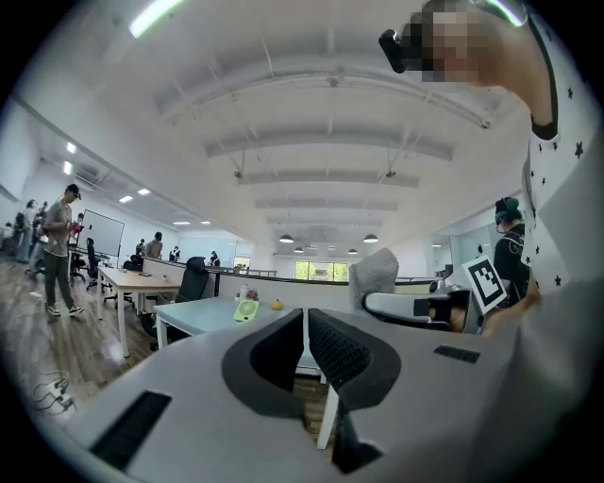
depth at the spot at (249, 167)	3.42m.
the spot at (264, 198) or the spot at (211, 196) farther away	The spot at (264, 198).
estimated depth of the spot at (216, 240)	5.62m.
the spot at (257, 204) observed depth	5.27m.
